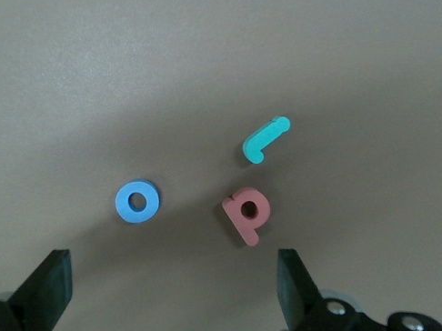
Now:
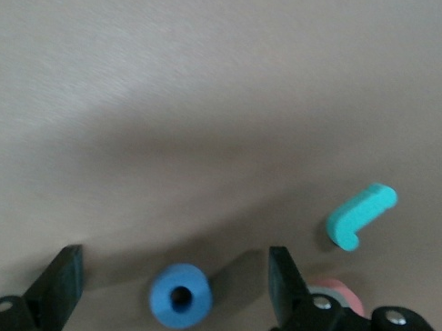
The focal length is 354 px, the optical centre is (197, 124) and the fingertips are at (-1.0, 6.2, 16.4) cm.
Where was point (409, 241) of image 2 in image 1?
[302, 155]
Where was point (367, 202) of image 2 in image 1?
[269, 128]
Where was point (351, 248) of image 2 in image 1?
[259, 161]
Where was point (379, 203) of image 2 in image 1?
[277, 128]
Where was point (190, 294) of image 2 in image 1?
[143, 197]
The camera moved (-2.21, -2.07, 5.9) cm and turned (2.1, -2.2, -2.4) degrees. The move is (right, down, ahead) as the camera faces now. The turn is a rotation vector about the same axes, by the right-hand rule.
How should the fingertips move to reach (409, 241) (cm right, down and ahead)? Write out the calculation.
In image 1: (302, 155)
Lens distortion: small
Without the rotation = (302, 155) rotated by (-2.1, 2.2, 2.4) degrees = (316, 173)
Shift in x = 316 − 409 = -93 px
Pixels from centre = 316 − 197 = 119 px
Depth = (focal length × move right − pixels from centre × move ahead) / shift = (354 × (-2.21) − 119 × 5.9) / (-93) = (-782.34 − 702.1) / (-93) = -1484.44 / (-93) = 16.0 cm
Right of the camera ≈ 9.8 cm
Down from the camera ≈ 5.3 cm
From the fingertips = (right, down, depth) − fingertips = (9.8, 5.3, 16.0) − (-1.0, 6.2, 16.4) = (10.8, -0.9, -0.4) cm
Between the fingers? no
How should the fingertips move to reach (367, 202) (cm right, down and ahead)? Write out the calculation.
In image 1: (269, 128)
Lens distortion: small
Without the rotation = (269, 128) rotated by (-2.1, 2.2, 2.4) degrees = (283, 144)
Shift in x = 283 − 367 = -84 px
Pixels from centre = 283 − 197 = 86 px
Depth = (focal length × move right − pixels from centre × move ahead) / shift = (354 × (-2.21) − 86 × 5.9) / (-84) = (-782.34 − 507.4) / (-84) = -1289.74 / (-84) = 15.4 cm
Right of the camera = (x − centre x) × depth / focal length = (367 − 197) × 15.4 / 354 = 7.4 cm
Down from the camera = (y − centre y) × depth / focal length = (202 − 124) × 15.4 / 354 = 3.4 cm
From the fingertips = (right, down, depth) − fingertips = (7.4, 3.4, 15.4) − (-1.0, 6.2, 16.4) = (8.4, -2.8, -1.0) cm
Between the fingers? no
